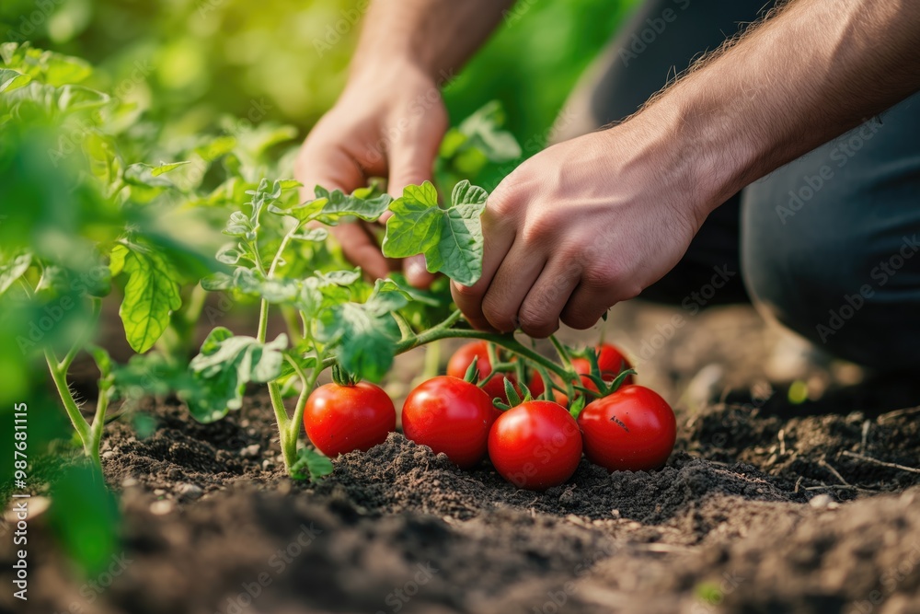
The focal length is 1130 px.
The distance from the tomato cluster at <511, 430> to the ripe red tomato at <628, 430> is 0.063 m.
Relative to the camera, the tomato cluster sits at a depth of 0.586 m.
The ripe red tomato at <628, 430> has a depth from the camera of 0.595 m.
